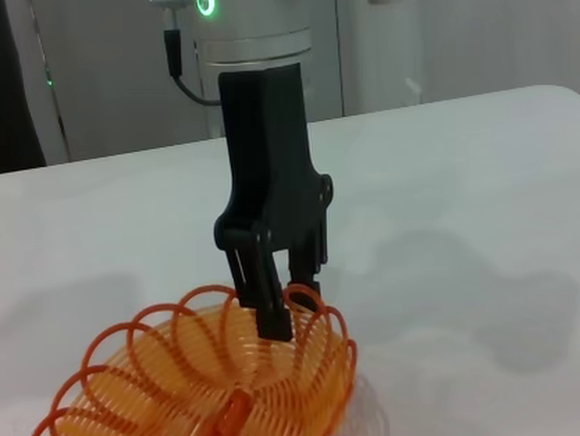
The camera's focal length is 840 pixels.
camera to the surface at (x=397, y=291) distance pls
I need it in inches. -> 22.2 in
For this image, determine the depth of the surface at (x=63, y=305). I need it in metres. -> 0.575 m
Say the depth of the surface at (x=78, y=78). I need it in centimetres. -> 209.6 cm
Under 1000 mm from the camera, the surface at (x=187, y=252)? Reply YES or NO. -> YES
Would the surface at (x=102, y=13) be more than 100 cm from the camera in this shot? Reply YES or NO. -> YES
